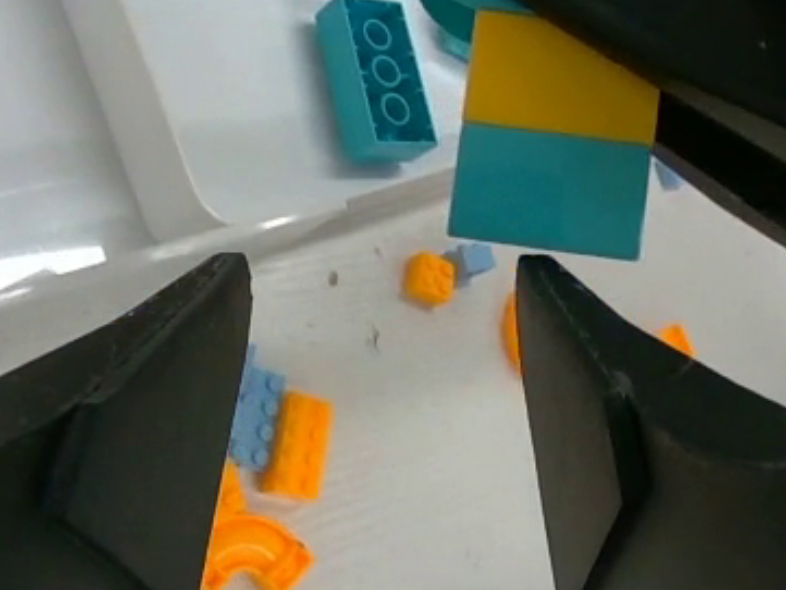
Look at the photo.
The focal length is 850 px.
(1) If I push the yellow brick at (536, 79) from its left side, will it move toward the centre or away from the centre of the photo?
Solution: away from the centre
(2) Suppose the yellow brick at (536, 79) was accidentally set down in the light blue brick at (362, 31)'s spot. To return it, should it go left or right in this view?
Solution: right
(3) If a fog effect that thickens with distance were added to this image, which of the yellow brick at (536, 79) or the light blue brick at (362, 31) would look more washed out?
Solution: the light blue brick
